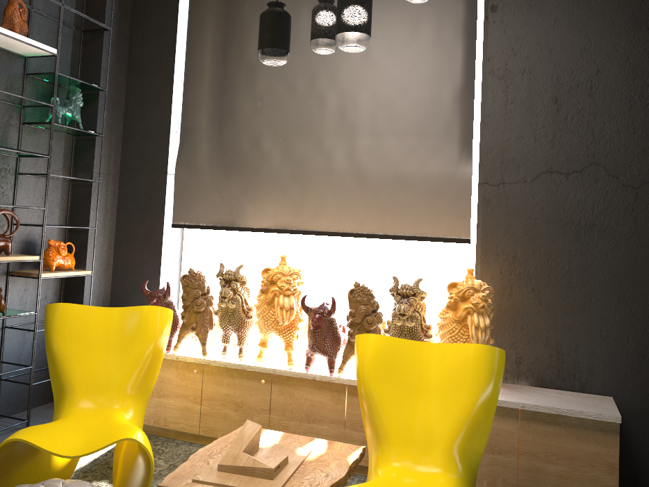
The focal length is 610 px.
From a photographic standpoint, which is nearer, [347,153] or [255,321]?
[255,321]

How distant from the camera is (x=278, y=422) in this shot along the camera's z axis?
3.63 metres

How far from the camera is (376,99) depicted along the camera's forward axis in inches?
160

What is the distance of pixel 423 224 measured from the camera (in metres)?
3.96

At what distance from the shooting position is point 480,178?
3.84 metres

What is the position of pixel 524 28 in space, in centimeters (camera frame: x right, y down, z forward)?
(118, -126, 354)

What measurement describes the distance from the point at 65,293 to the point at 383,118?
2.64m

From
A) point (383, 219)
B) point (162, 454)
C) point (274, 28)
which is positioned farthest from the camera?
point (383, 219)

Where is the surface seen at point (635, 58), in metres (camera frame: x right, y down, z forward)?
(1.72, -1.02, 3.35)

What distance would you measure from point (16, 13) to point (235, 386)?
2.63 metres

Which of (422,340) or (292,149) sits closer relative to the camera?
(422,340)

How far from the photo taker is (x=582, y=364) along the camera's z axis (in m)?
3.46

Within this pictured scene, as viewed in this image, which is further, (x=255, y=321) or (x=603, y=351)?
(x=255, y=321)

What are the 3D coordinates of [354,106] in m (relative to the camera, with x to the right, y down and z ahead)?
(0.20, -0.93, 4.11)

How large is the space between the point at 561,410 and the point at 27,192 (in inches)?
139

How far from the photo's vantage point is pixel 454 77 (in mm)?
3891

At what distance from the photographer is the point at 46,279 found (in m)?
4.36

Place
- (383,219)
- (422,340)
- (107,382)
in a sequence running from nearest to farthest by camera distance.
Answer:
(107,382) → (422,340) → (383,219)

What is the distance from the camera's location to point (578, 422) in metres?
3.10

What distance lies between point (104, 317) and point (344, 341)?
1.37m

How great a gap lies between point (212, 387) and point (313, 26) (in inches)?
88.0

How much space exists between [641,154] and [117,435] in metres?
2.98

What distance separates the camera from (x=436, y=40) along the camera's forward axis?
3.93 metres
